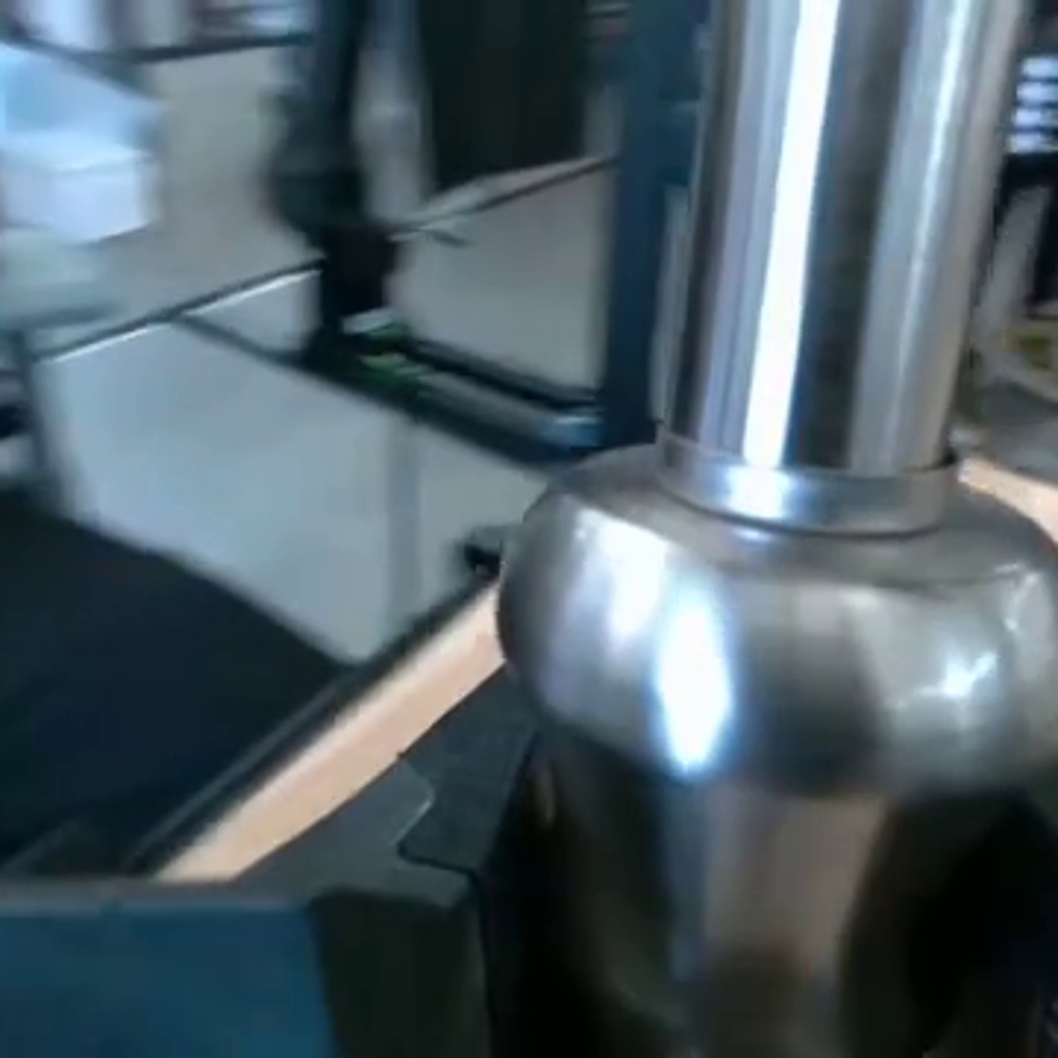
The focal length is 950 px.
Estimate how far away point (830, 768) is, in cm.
6.0
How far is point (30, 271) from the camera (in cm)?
51.3
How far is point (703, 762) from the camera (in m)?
0.06
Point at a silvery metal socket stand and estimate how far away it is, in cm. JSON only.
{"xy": [797, 642], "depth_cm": 6.1}
